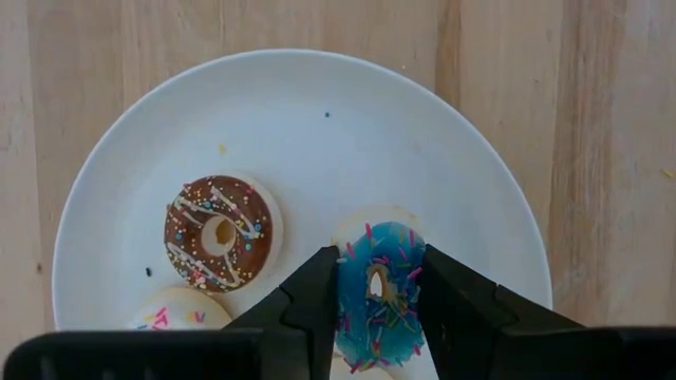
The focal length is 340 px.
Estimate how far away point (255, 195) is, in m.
0.13
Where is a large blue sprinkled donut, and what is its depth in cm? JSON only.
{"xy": [378, 336], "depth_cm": 9.6}
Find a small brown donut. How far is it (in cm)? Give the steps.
Location: (222, 242)
Endpoints: (222, 175), (222, 291)
Size in pixels = 291 − 175 = 116 px
Real size ≈ 4.5 cm
Distance = focal length × real size / size in pixels = 340 × 4.5 / 116 = 13.2 cm
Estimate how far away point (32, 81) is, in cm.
16.1
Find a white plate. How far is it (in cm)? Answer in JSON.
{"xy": [343, 136], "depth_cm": 14.1}
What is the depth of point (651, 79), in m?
0.13
